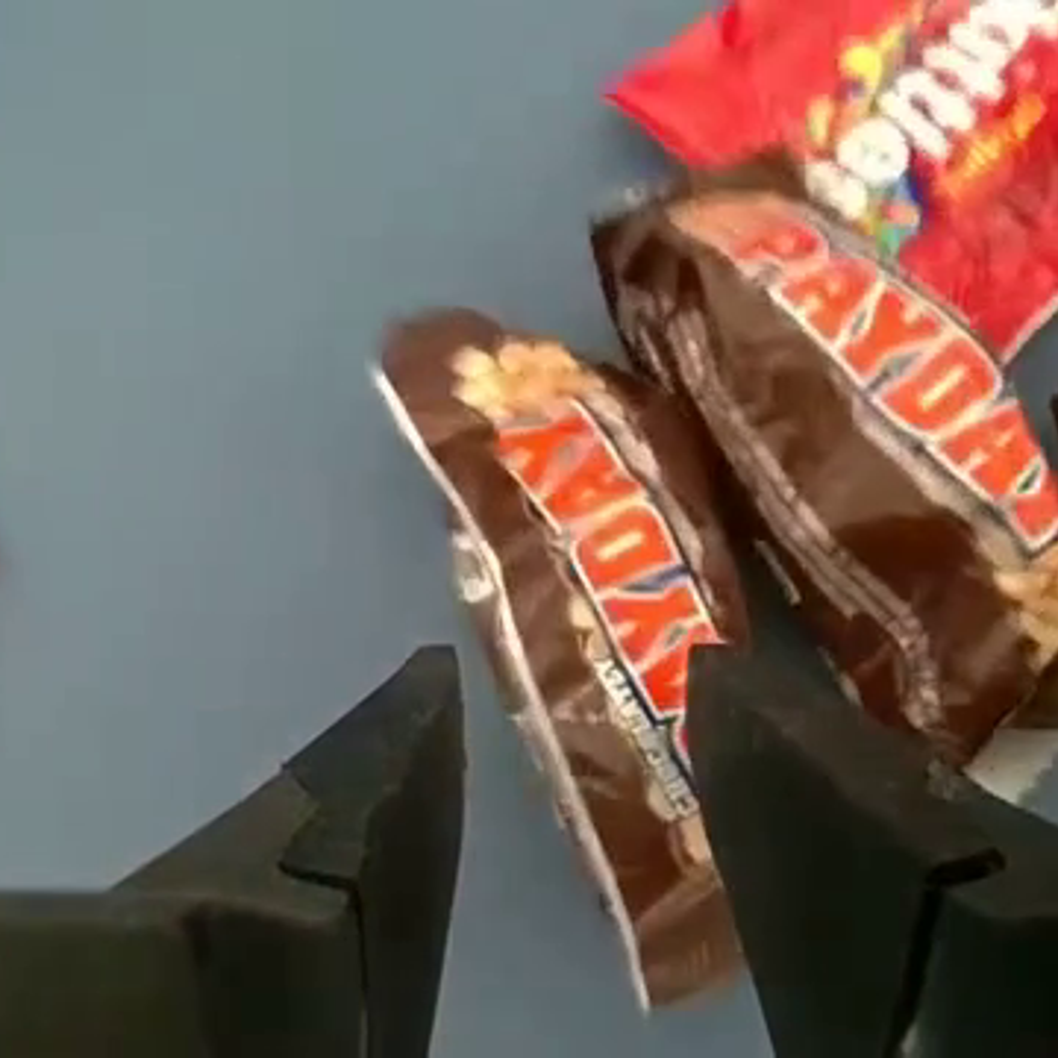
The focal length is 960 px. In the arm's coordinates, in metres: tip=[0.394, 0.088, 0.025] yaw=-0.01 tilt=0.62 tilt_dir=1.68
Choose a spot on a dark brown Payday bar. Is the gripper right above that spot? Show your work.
Dark brown Payday bar: pixel (580, 589)
Where the gripper would land: (571, 711)
Offset right in the image ≈ 0.002 m
Offset up in the image ≈ 0.016 m
Image right, in the arm's axes = (cos(yaw), sin(yaw)) = (cos(-0.01), sin(-0.01)) = (1.000, -0.010)
Image up, in the arm's axes = (-sin(yaw), cos(yaw)) = (0.010, 1.000)
Move = offset right × image right + offset up × image up = 0.002 × (1.000, -0.010) + 0.016 × (0.010, 1.000) = (0.002, 0.016) m
Goal = tip + move = (0.394, 0.088) + (0.002, 0.016) = (0.396, 0.104) m
Length of the move = √(0.002² + 0.016²) = 0.016 m
Lined up (within 0.02 m)? 0.016 < 0.02, so yes
